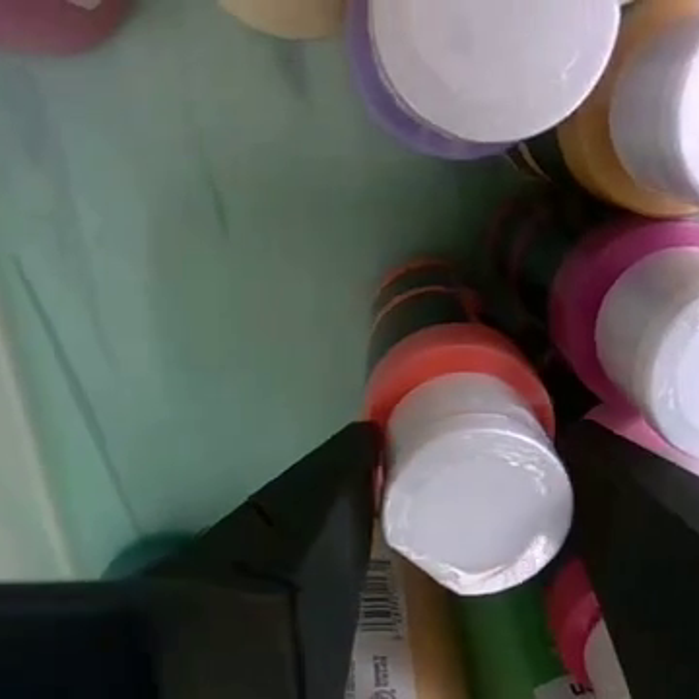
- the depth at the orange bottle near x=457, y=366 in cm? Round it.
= 10
